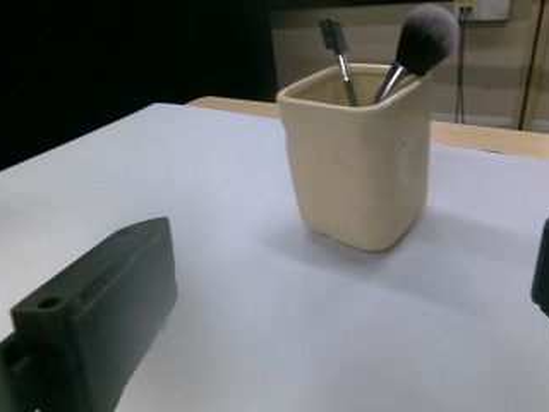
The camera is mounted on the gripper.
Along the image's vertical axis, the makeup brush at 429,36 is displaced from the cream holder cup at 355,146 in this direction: up.
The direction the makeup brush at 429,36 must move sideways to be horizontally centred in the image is left.
